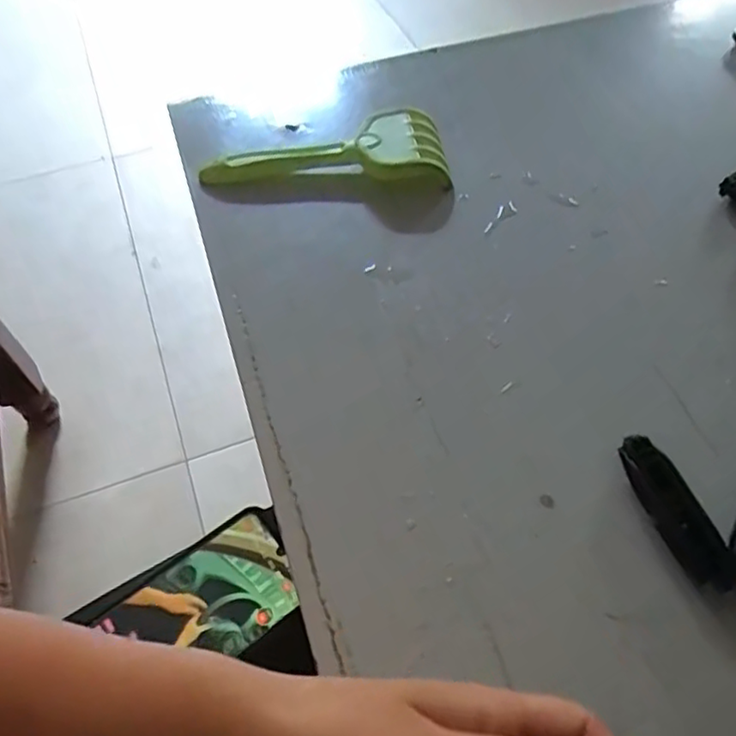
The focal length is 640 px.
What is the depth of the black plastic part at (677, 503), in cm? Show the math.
Opposite edges: (625, 437), (735, 587)
Physical size ≈ 9.2 cm
Apparent size = √((735 - 625)² + (587 - 437)²) = 186 px
Distance = focal length × physical size / apparent size = 640 × 9.2 / 186 = 31.7 cm
